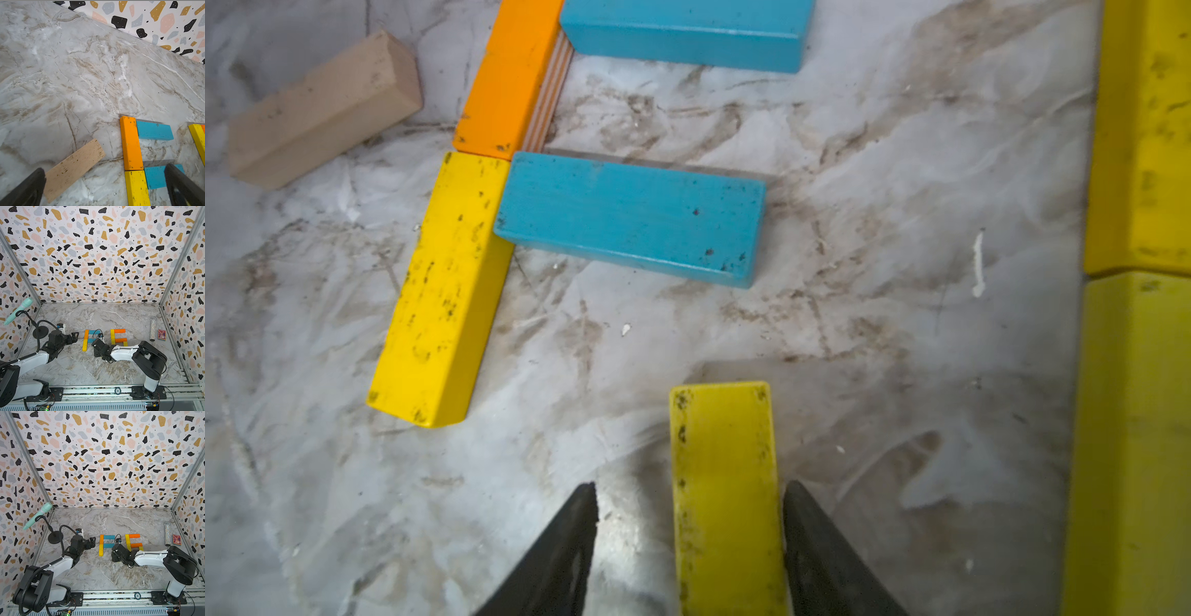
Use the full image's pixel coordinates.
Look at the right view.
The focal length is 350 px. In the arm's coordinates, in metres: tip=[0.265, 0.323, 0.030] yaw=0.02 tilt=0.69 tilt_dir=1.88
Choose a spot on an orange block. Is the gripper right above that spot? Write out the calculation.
Orange block: at (509, 80)
Going straight down, the gripper lands at: (692, 503)
Gap right in the picture ≈ -0.069 m
Gap up in the picture ≈ 0.132 m
Picture right, in the arm's axes = (cos(yaw), sin(yaw)) = (cos(0.02), sin(0.02)) = (1.000, 0.020)
Picture up, in the arm's axes = (-sin(yaw), cos(yaw)) = (-0.020, 1.000)
Move = gap right × picture right + gap up × picture up = -0.069 × (1.000, 0.020) + 0.132 × (-0.020, 1.000) = (-0.072, 0.131) m
Target = tip + move = (0.265, 0.323) + (-0.072, 0.131) = (0.193, 0.454) m
Length of the move = √((-0.072)² + 0.131²) = 0.149 m
Lined up (within 0.02 m)? 0.149 ≥ 0.02, so no
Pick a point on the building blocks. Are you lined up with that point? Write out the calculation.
Building blocks: at (632, 214)
Going straight down, the gripper lands at: (692, 503)
Gap right in the picture ≈ -0.019 m
Gap up in the picture ≈ 0.078 m
Picture right, in the arm's axes = (cos(yaw), sin(yaw)) = (cos(0.02), sin(0.02)) = (1.000, 0.020)
Picture up, in the arm's axes = (-sin(yaw), cos(yaw)) = (-0.020, 1.000)
Move = gap right × picture right + gap up × picture up = -0.019 × (1.000, 0.020) + 0.078 × (-0.020, 1.000) = (-0.021, 0.078) m
Target = tip + move = (0.265, 0.323) + (-0.021, 0.078) = (0.244, 0.401) m
Length of the move = √((-0.021)² + 0.078²) = 0.081 m
Lined up (within 0.02 m)? 0.081 ≥ 0.02, so no
